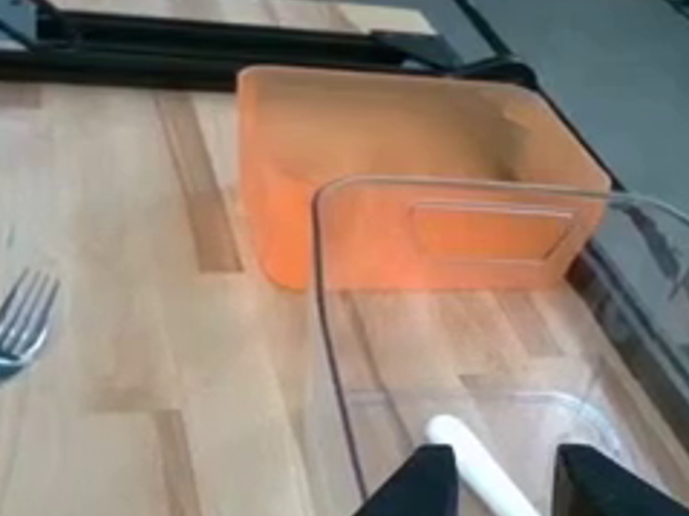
Q: How far is point (624, 122) away from point (459, 1)?
(1) 92.3 cm
(2) 137.3 cm
(3) 303.6 cm
(4) 204.1 cm
A: 1
Q: How far is point (249, 304) away from point (93, 217)?
(1) 3.2 cm
(2) 5.7 cm
(3) 10.1 cm
(4) 1.8 cm
A: 3
Q: How far is point (332, 154) away from point (687, 99)?
(1) 56.2 cm
(2) 163.3 cm
(3) 278.4 cm
(4) 95.8 cm
A: 3
Q: Estimate the distance from the camera to point (93, 217).
(1) 97.4 cm
(2) 50.3 cm
A: 2
Q: What depth does the camera see point (624, 122) at?
(1) 281.1 cm
(2) 170.7 cm
A: 1
Q: Estimate how far from the lens point (332, 154) is.
(1) 211.3 cm
(2) 109.5 cm
(3) 56.7 cm
A: 3
Q: does point (407, 226) exceed 20 cm in distance from the camera
(1) No
(2) Yes
A: 2
Q: Looking at this photo, what's the depth of point (249, 304)?
(1) 24.8 cm
(2) 46.5 cm
A: 2
